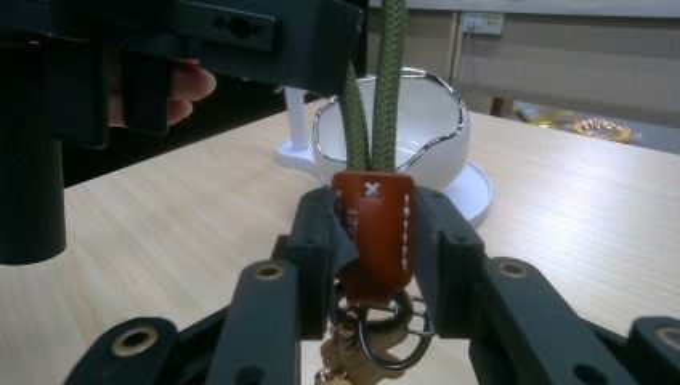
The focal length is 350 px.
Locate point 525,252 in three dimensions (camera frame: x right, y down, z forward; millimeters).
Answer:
(147, 48, 275)

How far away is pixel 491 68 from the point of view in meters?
1.524

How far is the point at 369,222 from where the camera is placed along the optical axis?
0.083 m

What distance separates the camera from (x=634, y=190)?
34.5 cm

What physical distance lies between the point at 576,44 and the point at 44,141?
64.82 inches

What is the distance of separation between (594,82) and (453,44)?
0.578m

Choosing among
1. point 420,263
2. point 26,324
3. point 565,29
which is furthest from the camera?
point 565,29

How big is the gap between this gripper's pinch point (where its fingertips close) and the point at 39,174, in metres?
0.142

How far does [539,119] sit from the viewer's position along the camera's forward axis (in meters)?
2.068

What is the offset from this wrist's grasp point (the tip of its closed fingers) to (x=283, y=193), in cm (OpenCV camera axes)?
(-6.8, -0.6, 25.4)

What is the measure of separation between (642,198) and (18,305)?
1.754 feet

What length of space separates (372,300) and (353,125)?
1.75 inches

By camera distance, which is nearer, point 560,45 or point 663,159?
point 663,159

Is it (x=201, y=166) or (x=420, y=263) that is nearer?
(x=420, y=263)

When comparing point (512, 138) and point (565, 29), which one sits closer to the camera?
point (512, 138)

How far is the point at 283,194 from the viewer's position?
36.2cm

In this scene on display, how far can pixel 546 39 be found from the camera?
1359 mm

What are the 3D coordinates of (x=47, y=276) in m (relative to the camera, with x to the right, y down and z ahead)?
(-0.231, 0.067, 0.273)

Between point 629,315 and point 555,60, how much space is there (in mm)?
1467

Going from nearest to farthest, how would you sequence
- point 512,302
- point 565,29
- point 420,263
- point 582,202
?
point 512,302 → point 420,263 → point 582,202 → point 565,29

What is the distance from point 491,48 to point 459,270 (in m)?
1.667

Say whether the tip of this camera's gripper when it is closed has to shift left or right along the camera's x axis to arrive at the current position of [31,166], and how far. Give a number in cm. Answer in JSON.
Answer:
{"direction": "left", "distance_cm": 13.7}

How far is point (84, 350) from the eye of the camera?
0.219 m

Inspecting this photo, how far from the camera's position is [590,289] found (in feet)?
0.789

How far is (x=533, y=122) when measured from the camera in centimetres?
203.8

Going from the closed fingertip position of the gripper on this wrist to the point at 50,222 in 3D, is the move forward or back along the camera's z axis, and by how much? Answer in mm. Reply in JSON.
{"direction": "forward", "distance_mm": 46}

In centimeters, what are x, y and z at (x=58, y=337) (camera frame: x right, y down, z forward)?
(-18.3, 9.5, 22.5)
